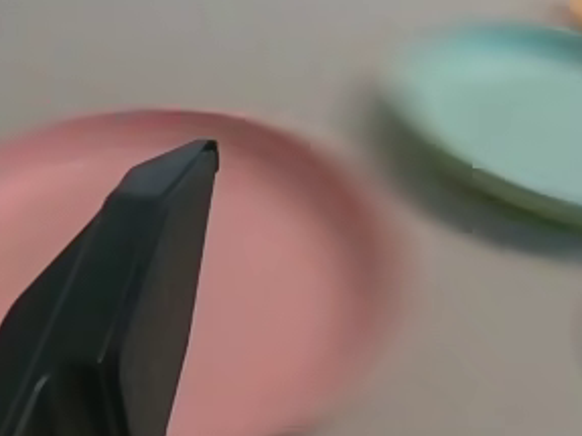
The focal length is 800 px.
What's the camera's distance to the spot at pixel (x=136, y=130)? (Unit: cm) Number only.
38.3

The spot at pixel (x=98, y=136) — depth? (Unit: cm) Number only.
37.7

Which is the more distant of the spot at pixel (x=21, y=151) and the spot at pixel (x=21, y=372)?
spot at pixel (x=21, y=151)

Is it the spot at pixel (x=31, y=228) or the spot at pixel (x=65, y=357) that's closer to the camera?
spot at pixel (x=65, y=357)

How much distance separates the camera from the spot at pixel (x=37, y=76)? (Unit: cm) Number only.
44.5

